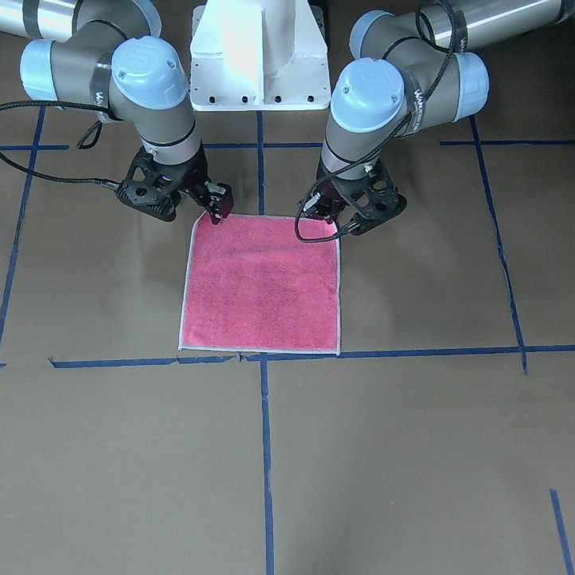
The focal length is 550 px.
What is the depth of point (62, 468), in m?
0.756
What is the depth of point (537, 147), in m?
1.017
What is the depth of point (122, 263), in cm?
88.7
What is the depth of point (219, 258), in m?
0.894
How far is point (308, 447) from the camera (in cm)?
78.2
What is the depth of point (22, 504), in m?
0.737
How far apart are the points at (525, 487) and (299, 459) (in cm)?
31.6
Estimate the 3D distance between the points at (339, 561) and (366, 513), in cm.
7.0
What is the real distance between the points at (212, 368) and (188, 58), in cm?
60.7
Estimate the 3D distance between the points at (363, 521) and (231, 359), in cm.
29.1
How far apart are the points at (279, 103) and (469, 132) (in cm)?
35.6
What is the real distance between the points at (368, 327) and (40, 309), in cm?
50.5
